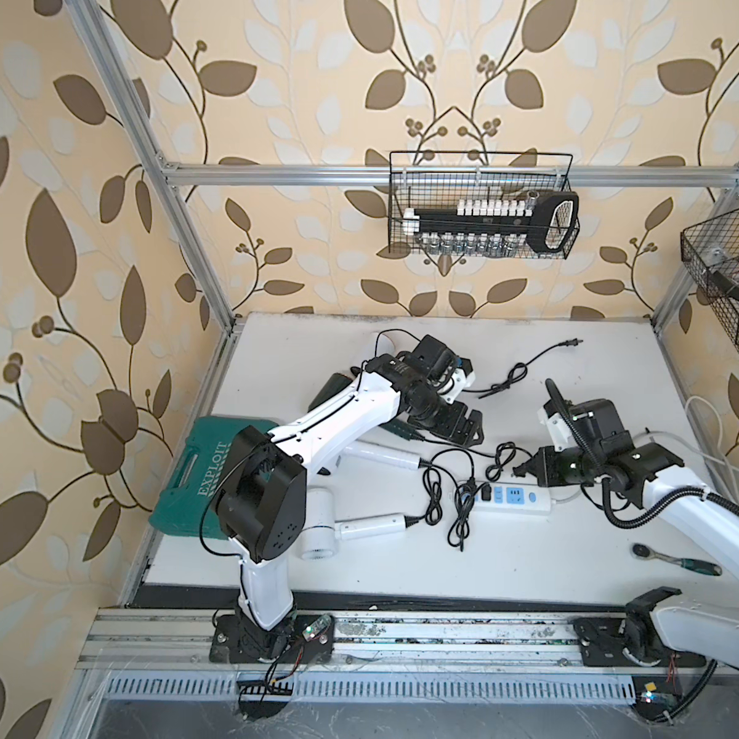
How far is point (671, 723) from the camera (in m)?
0.682
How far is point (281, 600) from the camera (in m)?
0.633
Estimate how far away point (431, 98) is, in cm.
84.0
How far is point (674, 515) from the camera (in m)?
0.541
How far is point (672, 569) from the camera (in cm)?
82.7
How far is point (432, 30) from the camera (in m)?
0.761
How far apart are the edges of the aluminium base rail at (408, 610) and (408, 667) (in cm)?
8.2
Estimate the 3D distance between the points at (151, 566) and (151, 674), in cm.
18.2
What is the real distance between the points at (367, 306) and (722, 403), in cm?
87.9
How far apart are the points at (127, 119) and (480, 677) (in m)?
1.151
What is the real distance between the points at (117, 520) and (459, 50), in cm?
104.4
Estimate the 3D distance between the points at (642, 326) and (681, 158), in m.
0.449
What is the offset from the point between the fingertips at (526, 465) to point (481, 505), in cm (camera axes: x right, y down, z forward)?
-8.1, 8.4, 2.8
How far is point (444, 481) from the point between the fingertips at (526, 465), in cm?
17.9
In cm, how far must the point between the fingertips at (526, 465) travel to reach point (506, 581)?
20.6
